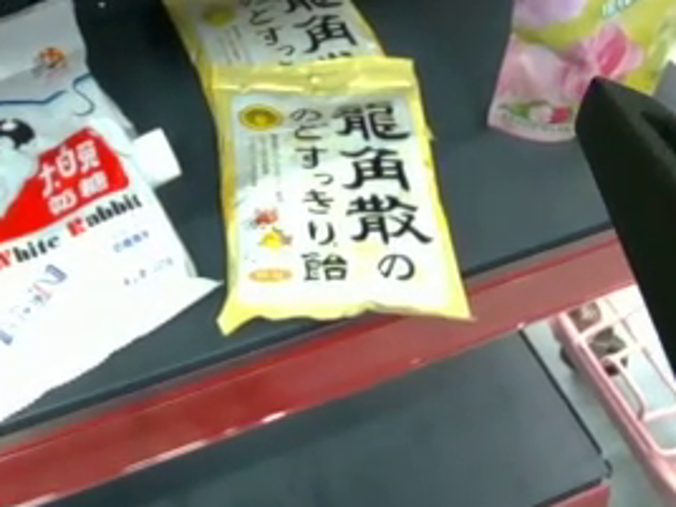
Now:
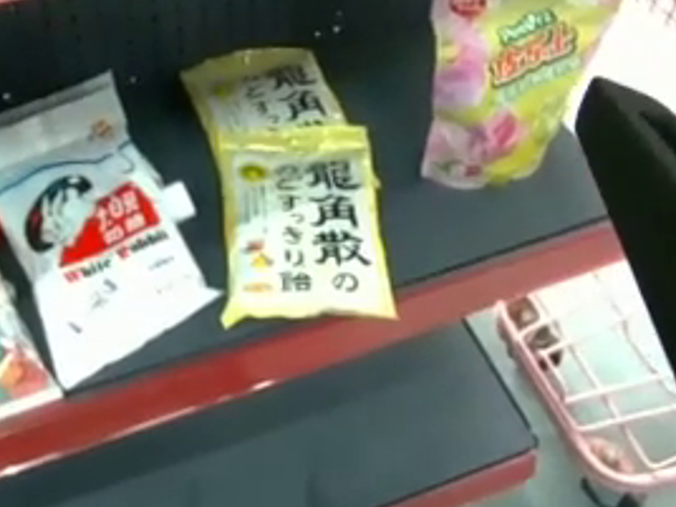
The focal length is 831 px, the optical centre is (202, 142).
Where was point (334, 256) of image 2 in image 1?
[378, 230]
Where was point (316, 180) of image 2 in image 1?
[348, 127]
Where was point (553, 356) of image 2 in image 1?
[622, 362]
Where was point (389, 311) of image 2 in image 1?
[459, 307]
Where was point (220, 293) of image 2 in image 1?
[216, 284]
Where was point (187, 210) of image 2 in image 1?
[169, 170]
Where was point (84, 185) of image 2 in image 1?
[23, 133]
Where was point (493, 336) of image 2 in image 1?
[547, 339]
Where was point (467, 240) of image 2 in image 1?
[558, 210]
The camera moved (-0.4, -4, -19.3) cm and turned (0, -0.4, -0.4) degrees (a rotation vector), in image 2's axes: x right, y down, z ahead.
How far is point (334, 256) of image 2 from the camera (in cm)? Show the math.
Match in image 1: (378, 230)
Lens distortion: small
With the camera's turn undone = (378, 230) rotated by (0, 0.4, 0.4) degrees = (383, 231)
Shift in x = 383 − 334 = 49 px
Pixels from centre = 383 − 202 = 181 px
Depth = (focal length × move right − pixels from centre × move ahead) ÷ shift = (831 × (-0.4) − 181 × (-19.3)) ÷ 49 = (-332.4 − (-3493.3)) ÷ 49 = 3160.9 ÷ 49 = 64.5 cm
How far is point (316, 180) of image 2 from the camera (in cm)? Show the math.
Match in image 1: (348, 127)
Lens distortion: small
With the camera's turn undone = (348, 127) rotated by (0, 0.4, 0.4) degrees = (354, 128)
Shift in y = 128 − 180 = -52 px
Pixels from centre = 128 − 142 = -14 px
Depth = (focal length × move down − pixels from centre × move ahead) ÷ shift = (831 × (-4) − (-14) × (-19.3)) ÷ (-52) = (-3324 − 270.2) ÷ (-52) = -3594.2 ÷ (-52) = 69.1 cm
